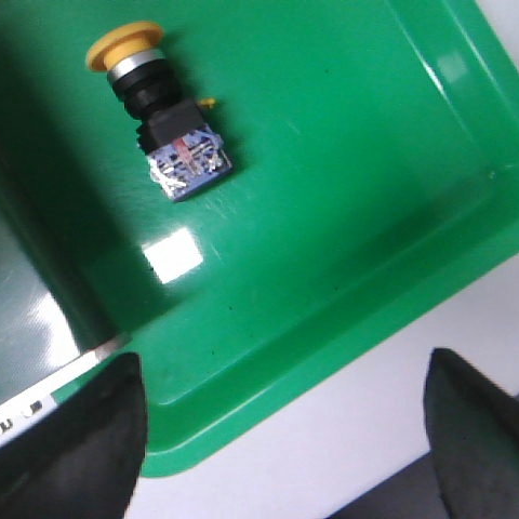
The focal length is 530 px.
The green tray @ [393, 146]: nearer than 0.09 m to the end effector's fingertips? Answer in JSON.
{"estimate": false}
